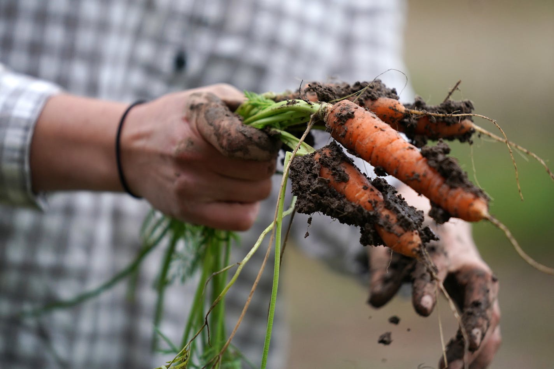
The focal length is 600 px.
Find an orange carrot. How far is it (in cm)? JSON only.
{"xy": [402, 160], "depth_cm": 33.3}
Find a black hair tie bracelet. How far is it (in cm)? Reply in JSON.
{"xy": [120, 148], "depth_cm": 42.2}
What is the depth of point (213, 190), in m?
0.40
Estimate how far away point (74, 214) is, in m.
0.55
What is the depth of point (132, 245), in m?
0.57
